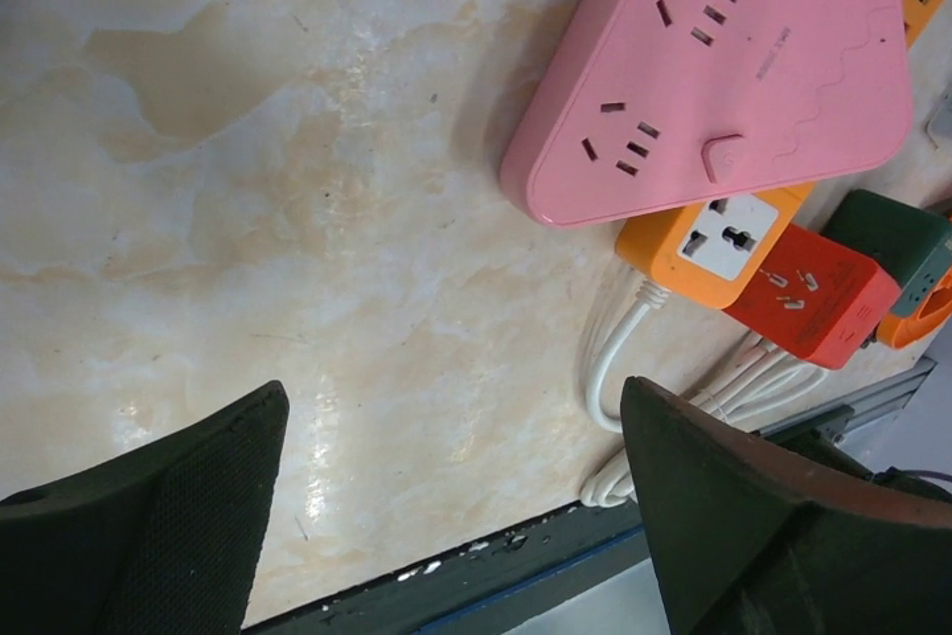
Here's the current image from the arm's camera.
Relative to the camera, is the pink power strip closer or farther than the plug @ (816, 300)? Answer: closer
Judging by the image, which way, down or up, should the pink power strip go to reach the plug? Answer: down
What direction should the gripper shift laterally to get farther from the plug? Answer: left
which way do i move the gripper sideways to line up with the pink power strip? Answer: right
